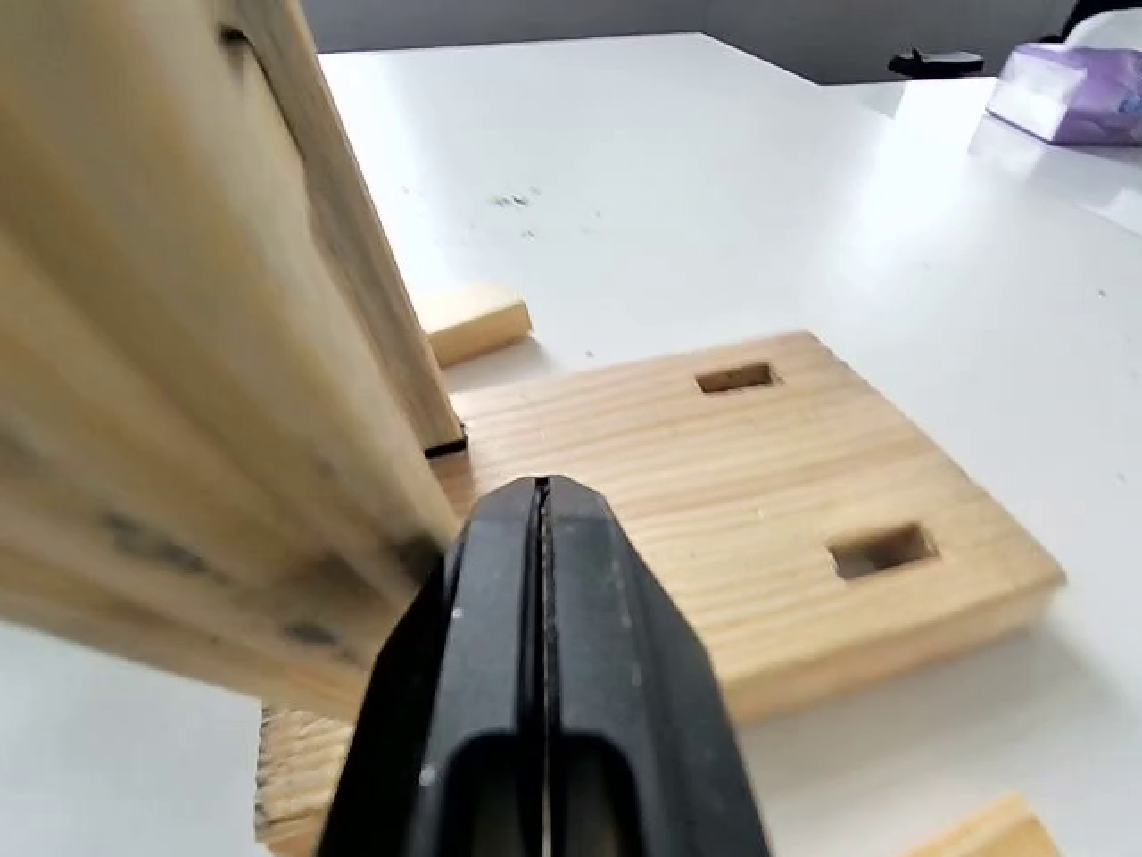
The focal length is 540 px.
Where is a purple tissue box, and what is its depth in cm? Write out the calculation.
Pixel: (1076, 97)
Endpoints: (1063, 143), (1069, 49)
Size in the image = sqrt((1069 - 1063)^2 + (143 - 49)^2) = 94 px
True size: about 8.2 cm
Distance = focal length * true size / size in the image = 540 * 8.2 / 94 = 47.1 cm
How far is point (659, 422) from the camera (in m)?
0.20
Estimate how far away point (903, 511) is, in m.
0.17
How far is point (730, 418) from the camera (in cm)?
20.3
